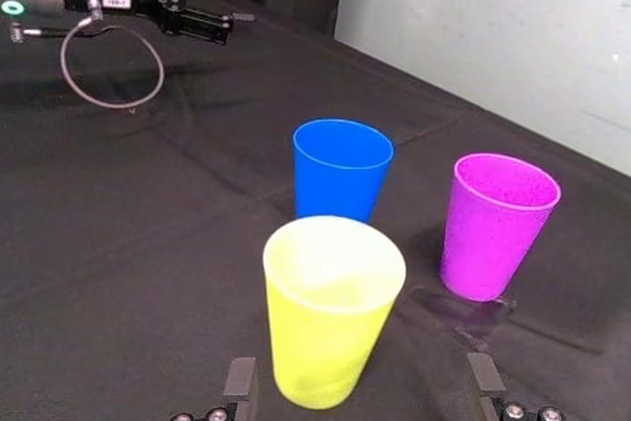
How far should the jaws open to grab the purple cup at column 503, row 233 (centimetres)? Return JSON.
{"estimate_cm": 5}

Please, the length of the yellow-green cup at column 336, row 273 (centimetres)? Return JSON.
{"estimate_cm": 9}

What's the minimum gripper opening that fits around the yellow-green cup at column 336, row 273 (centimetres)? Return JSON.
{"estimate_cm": 6}

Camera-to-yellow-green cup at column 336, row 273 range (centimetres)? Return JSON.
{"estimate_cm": 27}

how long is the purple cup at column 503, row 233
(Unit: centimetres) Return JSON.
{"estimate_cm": 9}

